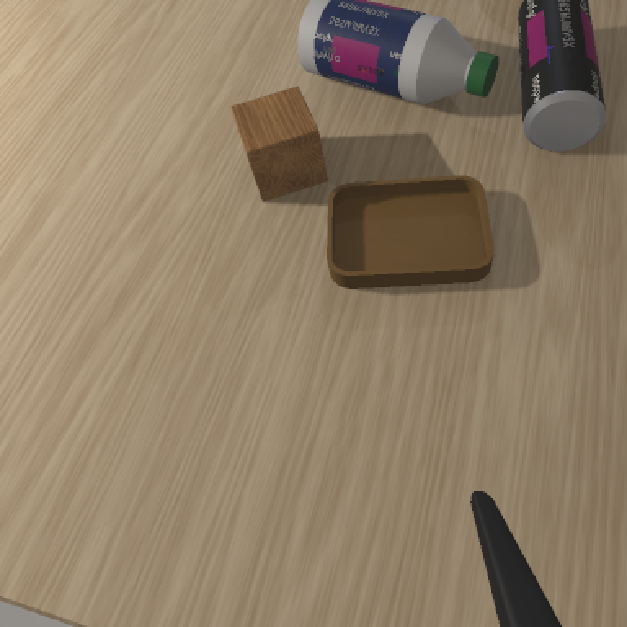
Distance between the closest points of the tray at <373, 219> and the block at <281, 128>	0.8 inches
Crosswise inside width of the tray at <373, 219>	2.8 inches
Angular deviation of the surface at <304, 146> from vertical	0°
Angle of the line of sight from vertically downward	32°
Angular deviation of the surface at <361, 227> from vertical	90°
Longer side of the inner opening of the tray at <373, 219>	3.9 inches
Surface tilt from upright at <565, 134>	0°
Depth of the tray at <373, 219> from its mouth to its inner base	0.5 inches
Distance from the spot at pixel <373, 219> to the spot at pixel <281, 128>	3.4 inches
